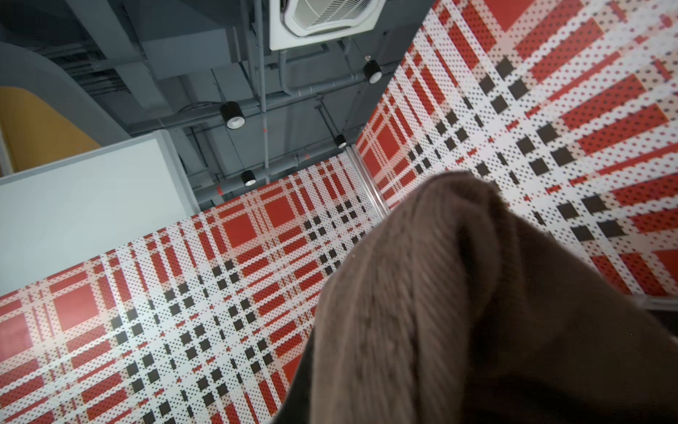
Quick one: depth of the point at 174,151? 68.8cm
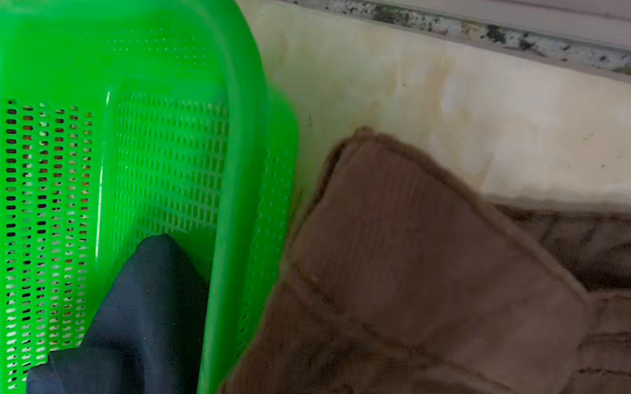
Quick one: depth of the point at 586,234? 18.8cm
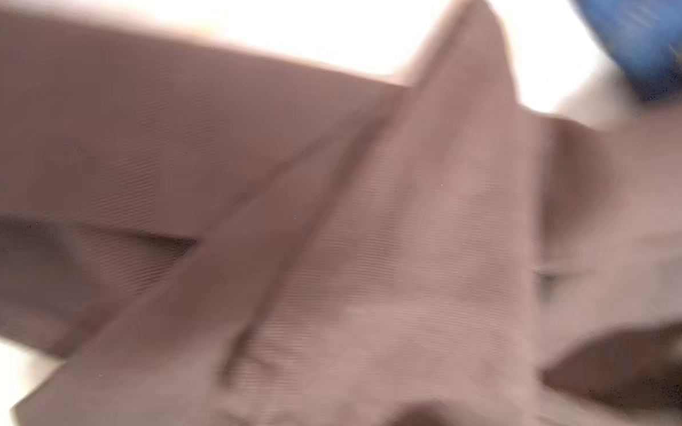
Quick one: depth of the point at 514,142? 16.1cm
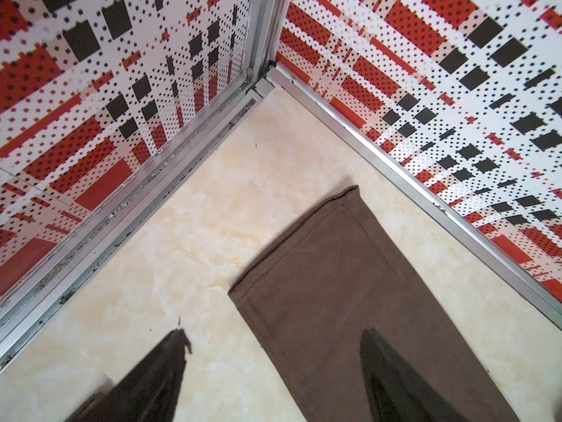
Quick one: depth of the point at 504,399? 33.6cm
